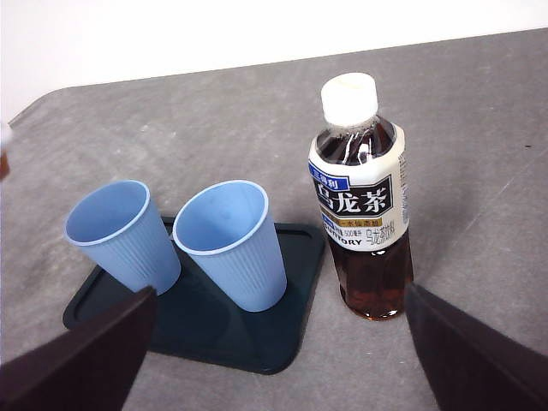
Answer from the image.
Ranking the tea bottle and the spot at (516, 348) by distance from the camera, which comes out farther? -> the tea bottle
Where in the image do you see any cups, and how far from the camera (in cm)? -> (124, 235), 34 centimeters
depth from camera for the spot at (62, 138)
No need to be exact. -> about 74 centimeters
